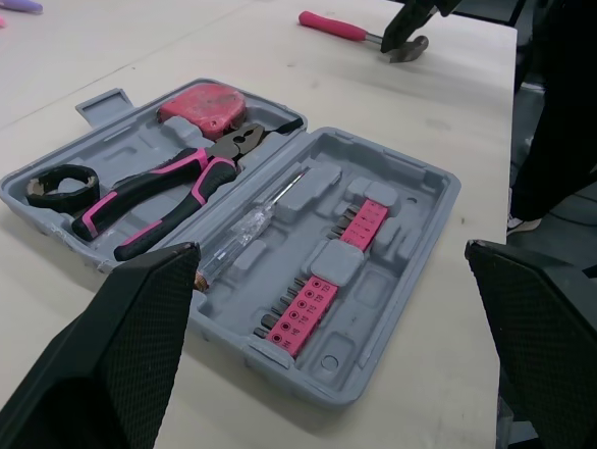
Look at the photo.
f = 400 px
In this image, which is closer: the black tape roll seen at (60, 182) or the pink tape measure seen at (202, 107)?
black tape roll
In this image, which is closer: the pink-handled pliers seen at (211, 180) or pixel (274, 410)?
pixel (274, 410)
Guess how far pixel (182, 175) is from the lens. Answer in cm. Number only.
27.3
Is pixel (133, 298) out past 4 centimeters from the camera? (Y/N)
Y
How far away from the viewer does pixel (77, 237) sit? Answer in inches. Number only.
9.1
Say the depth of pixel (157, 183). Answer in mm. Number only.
262
